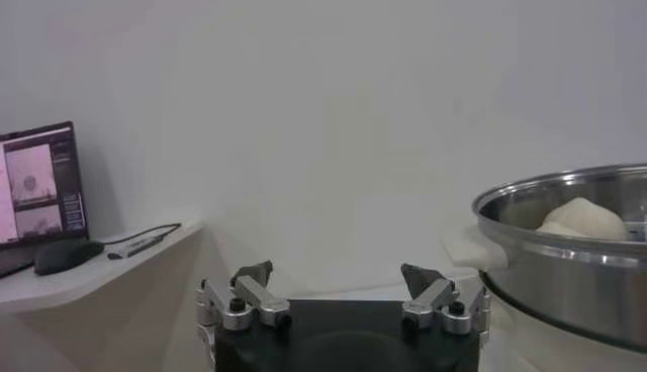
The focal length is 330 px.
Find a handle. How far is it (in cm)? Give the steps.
Pixel: (475, 252)
Endpoints: (445, 248), (501, 248)
Size in pixels = 501 − 445 = 56 px
True size ≈ 5.0 cm
Depth = focal length × true size ÷ size in pixels = 330 × 5.0 ÷ 56 = 29.5 cm
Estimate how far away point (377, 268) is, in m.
0.699
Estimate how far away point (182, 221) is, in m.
0.739
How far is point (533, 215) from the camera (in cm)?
41.1
